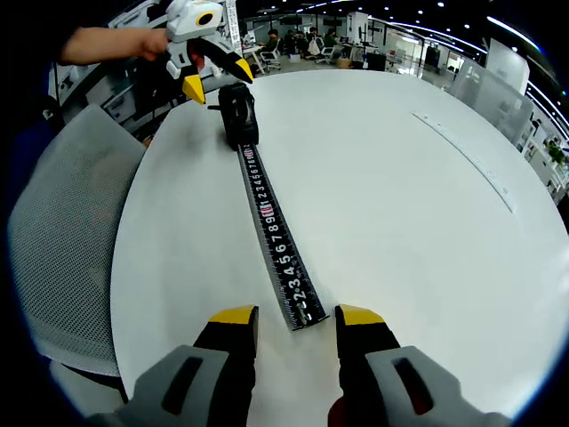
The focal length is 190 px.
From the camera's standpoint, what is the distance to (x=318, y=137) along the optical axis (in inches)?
9.91

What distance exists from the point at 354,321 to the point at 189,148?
13.04 inches

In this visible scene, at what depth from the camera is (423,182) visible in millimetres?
192

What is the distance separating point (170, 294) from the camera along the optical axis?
0.140 metres

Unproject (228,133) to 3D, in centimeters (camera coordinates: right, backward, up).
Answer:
(-8.9, -23.5, 11.8)

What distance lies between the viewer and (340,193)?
0.190 m

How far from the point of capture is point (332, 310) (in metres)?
0.128

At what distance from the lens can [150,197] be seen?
0.216 meters

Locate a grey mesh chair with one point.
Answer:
[71,223]

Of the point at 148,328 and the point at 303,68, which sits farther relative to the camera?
the point at 303,68

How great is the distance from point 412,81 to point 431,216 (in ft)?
2.647

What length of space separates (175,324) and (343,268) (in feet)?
0.509

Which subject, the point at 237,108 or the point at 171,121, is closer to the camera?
the point at 237,108

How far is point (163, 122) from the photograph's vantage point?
402 mm

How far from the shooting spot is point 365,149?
0.232 metres

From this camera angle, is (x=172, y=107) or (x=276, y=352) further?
(x=172, y=107)

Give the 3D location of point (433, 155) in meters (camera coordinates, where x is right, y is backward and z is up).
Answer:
(0.224, -0.224, 0.100)

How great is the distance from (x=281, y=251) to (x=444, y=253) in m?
0.159
